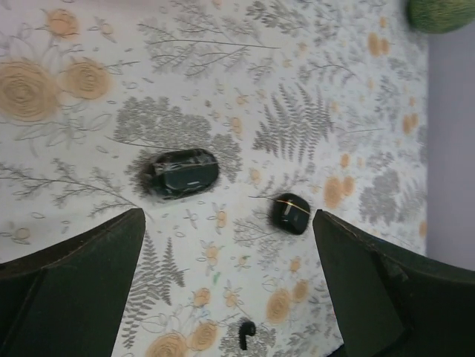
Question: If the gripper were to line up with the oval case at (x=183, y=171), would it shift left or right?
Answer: Left.

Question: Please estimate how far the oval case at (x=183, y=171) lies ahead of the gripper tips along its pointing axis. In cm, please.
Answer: 7.4 centimetres.

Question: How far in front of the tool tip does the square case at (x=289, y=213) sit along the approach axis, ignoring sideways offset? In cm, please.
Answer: 9.8 centimetres.

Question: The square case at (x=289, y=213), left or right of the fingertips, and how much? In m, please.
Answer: Right 0.065 metres.

